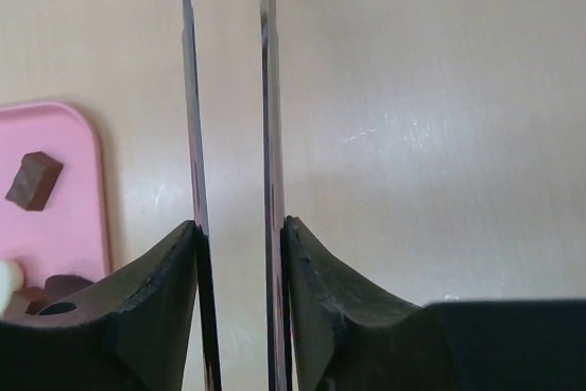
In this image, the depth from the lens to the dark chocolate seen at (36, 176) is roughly 10.4 in.
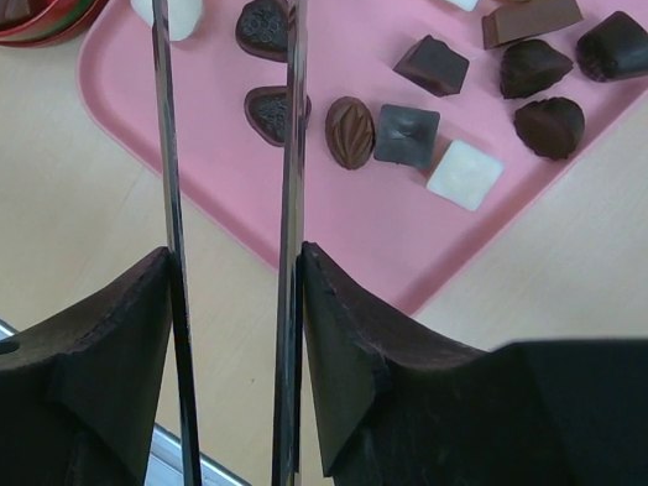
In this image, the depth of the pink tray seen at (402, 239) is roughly 10.0 in.
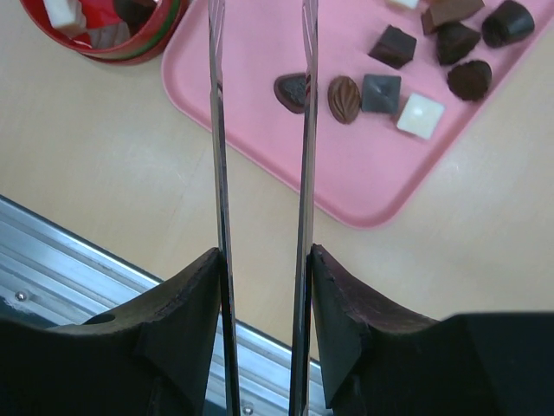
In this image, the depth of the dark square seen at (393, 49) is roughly 9.2 in.
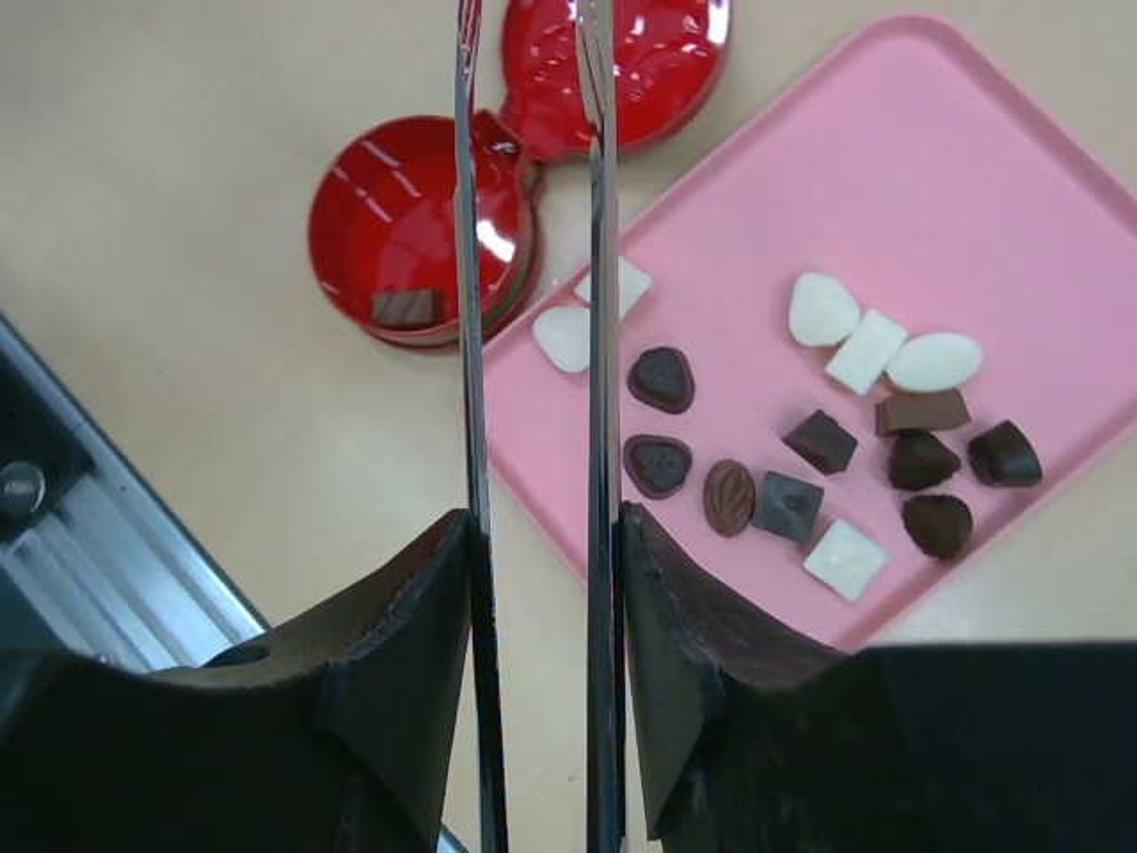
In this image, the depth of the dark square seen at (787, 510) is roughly 12.2 in.
